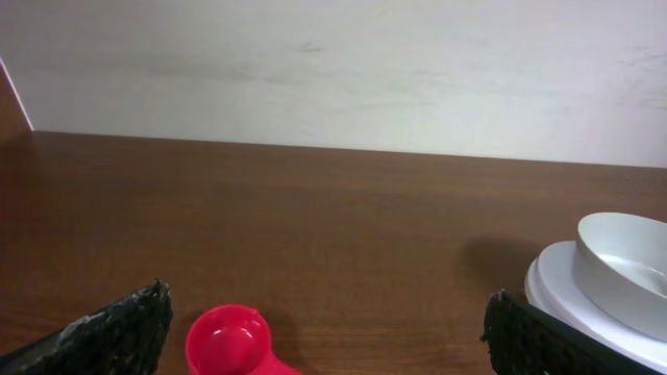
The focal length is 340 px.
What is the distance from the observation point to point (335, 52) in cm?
55.4

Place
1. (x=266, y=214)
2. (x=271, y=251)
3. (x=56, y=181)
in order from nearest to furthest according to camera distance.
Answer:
(x=271, y=251), (x=266, y=214), (x=56, y=181)

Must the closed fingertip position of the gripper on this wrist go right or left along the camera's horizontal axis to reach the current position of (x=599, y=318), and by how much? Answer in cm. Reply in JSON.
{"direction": "right", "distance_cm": 21.2}

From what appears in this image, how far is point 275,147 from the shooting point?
24.33 inches

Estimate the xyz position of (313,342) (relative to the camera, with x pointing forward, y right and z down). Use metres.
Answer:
(0.277, -0.017, 0.126)

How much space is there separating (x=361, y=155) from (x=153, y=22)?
1.317 ft

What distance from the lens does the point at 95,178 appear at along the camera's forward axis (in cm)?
48.2

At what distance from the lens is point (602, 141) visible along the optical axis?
0.618 metres

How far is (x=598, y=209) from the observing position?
49.2cm

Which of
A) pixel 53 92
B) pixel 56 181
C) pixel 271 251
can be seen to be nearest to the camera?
pixel 271 251

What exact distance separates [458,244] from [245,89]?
0.424 meters

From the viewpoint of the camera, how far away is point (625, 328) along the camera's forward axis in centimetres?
25.7

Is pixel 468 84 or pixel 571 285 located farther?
pixel 468 84

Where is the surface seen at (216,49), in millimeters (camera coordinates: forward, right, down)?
(554, -194, -228)

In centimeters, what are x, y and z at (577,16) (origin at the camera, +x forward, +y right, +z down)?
(52.2, 38.0, -26.8)

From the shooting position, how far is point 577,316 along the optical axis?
27.0cm

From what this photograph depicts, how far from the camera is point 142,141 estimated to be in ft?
1.997

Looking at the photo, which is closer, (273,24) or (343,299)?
(343,299)

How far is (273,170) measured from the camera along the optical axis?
539 mm

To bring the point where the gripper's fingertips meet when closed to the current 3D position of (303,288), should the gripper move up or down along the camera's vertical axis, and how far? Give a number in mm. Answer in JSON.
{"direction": "down", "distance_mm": 63}

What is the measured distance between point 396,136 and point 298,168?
0.641ft

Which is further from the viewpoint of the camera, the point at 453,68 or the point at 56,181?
the point at 453,68

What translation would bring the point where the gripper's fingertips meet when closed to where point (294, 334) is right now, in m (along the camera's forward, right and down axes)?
(0.187, -0.033, 0.089)

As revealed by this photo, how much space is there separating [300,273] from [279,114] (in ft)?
1.130

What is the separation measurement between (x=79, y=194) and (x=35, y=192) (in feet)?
0.188

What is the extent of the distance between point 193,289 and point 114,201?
207 mm

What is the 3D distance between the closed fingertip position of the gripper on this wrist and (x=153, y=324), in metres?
0.046
